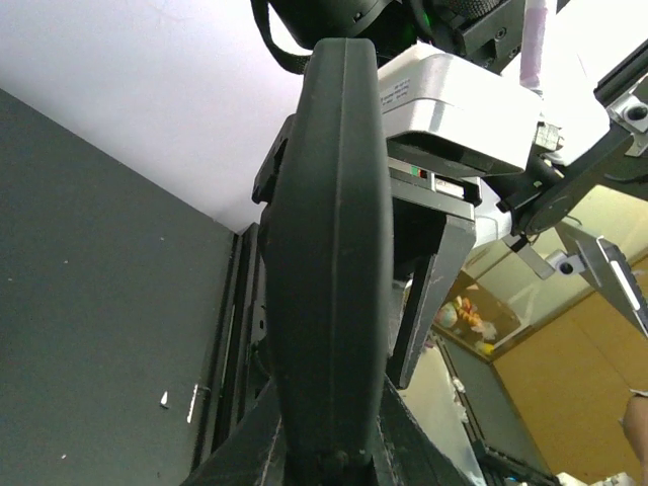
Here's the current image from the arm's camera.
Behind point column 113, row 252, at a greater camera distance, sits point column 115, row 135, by 17 cm.
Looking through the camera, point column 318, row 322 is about 5 cm away.
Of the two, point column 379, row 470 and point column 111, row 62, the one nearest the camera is point column 379, row 470.
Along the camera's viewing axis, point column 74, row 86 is 59 cm out.
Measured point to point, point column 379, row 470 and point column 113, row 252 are 48 cm apart.
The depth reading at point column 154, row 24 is 56 cm.
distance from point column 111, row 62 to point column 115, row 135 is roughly 11 cm
